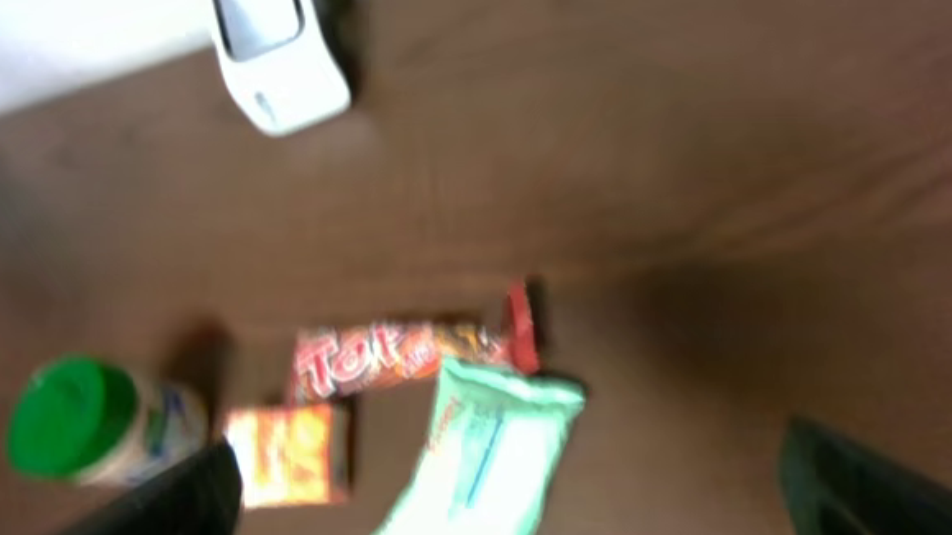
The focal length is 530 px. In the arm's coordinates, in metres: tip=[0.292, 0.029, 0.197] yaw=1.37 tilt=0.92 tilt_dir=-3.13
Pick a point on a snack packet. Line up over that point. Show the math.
Snack packet: pixel (458, 527)
Going straight down, the gripper lands at: (603, 519)
Gap right in the image ≈ -0.072 m
Gap up in the image ≈ -0.004 m
Image right, in the arm's axes = (cos(yaw), sin(yaw)) = (cos(1.37), sin(1.37)) = (0.199, 0.980)
Image up, in the arm's axes = (-sin(yaw), cos(yaw)) = (-0.980, 0.199)
Move = gap right * image right + gap up * image up = -0.072 * (0.199, 0.980) + (-0.004) * (-0.980, 0.199) = (-0.010, -0.071) m
New position = tip + move = (0.292, 0.029) + (-0.010, -0.071) = (0.282, -0.042) m
Length of the move = sqrt((-0.010)^2 + (-0.071)^2) = 0.072 m
Lined up already (within 0.02 m)? 0.072 >= 0.02, so no
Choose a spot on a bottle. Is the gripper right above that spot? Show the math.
Bottle: pixel (104, 427)
Going straight down, the gripper lands at: (603, 519)
Gap right in the image ≈ -0.252 m
Gap up in the image ≈ 0.042 m
Image right, in the arm's axes = (cos(yaw), sin(yaw)) = (cos(1.37), sin(1.37)) = (0.199, 0.980)
Image up, in the arm's axes = (-sin(yaw), cos(yaw)) = (-0.980, 0.199)
Move = gap right * image right + gap up * image up = -0.252 * (0.199, 0.980) + 0.042 * (-0.980, 0.199) = (-0.091, -0.239) m
New position = tip + move = (0.292, 0.029) + (-0.091, -0.239) = (0.201, -0.210) m
Length of the move = sqrt((-0.091)^2 + (-0.239)^2) = 0.256 m
Lined up (within 0.02 m)? 0.256 >= 0.02, so no
